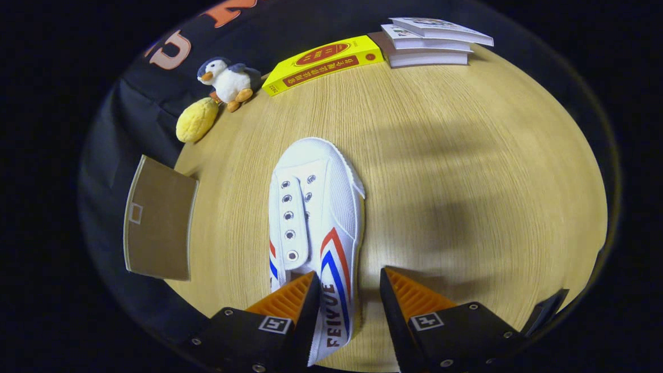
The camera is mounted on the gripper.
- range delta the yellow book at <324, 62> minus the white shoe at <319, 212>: 13.9 cm
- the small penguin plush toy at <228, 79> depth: 36.7 cm
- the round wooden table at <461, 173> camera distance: 15.5 cm
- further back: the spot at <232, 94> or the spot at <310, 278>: The spot at <232, 94>
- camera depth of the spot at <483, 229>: 12.6 cm
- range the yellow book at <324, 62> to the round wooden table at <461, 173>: 33.2 cm
